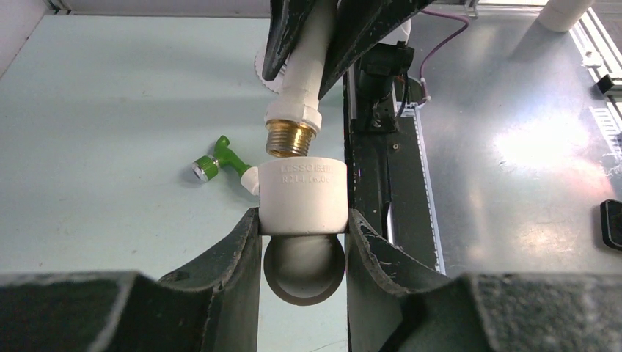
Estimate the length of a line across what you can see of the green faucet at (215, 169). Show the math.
Actual span ≈ 6.7 cm
Opposite edges: (204, 181), (234, 153)
Apparent span = √((234 − 204)² + (181 − 153)²) = 41 px
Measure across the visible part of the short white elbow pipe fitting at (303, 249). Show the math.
Actual span ≈ 5.7 cm
Opposite edges: (303, 157), (303, 305)
Apparent span = 305 − 157 = 148 px
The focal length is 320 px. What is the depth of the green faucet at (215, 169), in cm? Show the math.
Distance = focal length × actual span / apparent span = 320 × 6.7 / 41 = 52.3 cm
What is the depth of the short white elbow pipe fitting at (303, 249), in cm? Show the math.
Distance = focal length × actual span / apparent span = 320 × 5.7 / 148 = 12.3 cm
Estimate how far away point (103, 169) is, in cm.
54.3
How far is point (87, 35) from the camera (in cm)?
71.0
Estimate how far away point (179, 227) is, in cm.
49.2
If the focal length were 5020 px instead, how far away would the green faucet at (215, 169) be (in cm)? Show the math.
Distance = focal length × actual span / apparent span = 5020 × 6.7 / 41 = 820.3 cm
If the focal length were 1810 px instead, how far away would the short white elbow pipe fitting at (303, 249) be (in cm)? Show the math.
Distance = focal length × actual span / apparent span = 1810 × 5.7 / 148 = 69.7 cm
